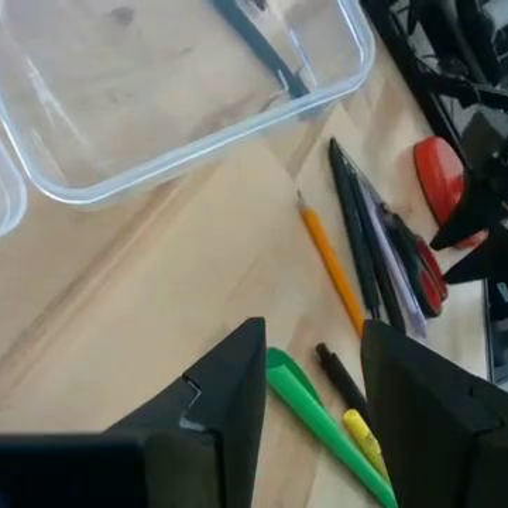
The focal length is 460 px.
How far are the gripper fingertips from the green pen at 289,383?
About 4.5 in straight-line.
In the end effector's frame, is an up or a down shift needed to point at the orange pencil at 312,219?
You'd move down.
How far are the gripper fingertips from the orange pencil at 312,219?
About 7.7 in straight-line.
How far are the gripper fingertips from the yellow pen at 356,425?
About 6.7 in straight-line.
